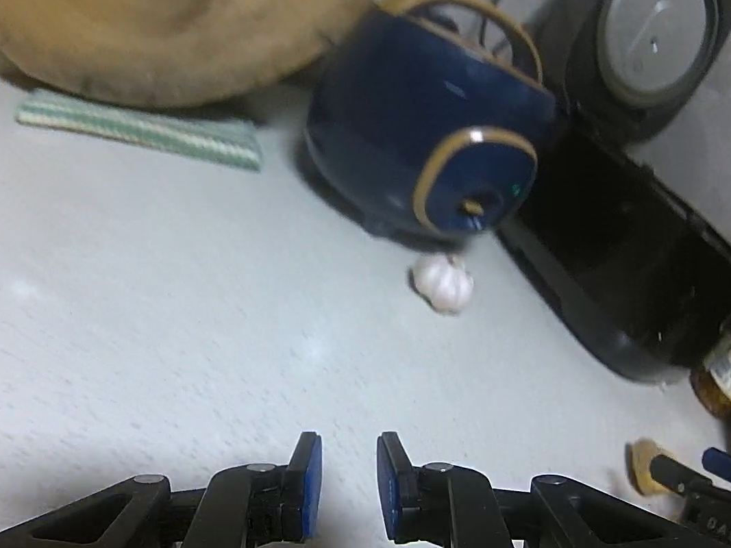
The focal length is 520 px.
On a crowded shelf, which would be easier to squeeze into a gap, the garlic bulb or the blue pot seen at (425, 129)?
the garlic bulb
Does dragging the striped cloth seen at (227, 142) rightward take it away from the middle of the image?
no
